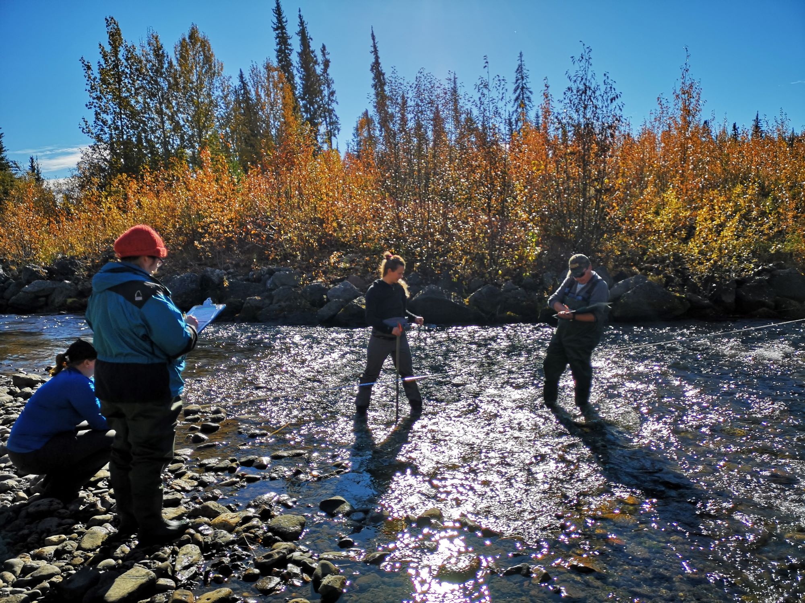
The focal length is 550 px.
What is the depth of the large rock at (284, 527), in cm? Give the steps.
Edge pixels: (267, 526), (304, 526)
Physical span ≈ 30.5 cm
Span in pixels = 304 - 267 = 37 px
Depth = focal length × physical span / span in pixels = 550 × 30.5 / 37 = 453.4 cm
